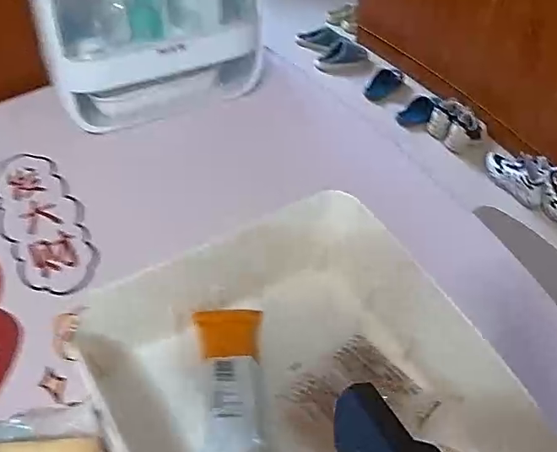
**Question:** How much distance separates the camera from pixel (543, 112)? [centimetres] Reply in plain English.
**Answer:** From the lens, pixel (543, 112) is about 166.6 centimetres away.

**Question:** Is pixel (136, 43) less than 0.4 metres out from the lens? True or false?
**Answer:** False.

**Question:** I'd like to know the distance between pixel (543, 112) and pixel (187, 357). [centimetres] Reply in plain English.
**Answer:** distance from pixel (543, 112) to pixel (187, 357) is roughly 171.7 centimetres

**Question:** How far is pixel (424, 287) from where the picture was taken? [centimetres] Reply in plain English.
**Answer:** Pixel (424, 287) sits 37.7 centimetres from the camera.

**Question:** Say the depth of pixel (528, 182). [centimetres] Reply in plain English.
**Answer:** From where the picture was taken, pixel (528, 182) is about 166.6 centimetres away.

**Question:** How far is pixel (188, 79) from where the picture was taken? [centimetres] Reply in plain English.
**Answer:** Seen from the camera, pixel (188, 79) lies at a depth of 59.9 centimetres.

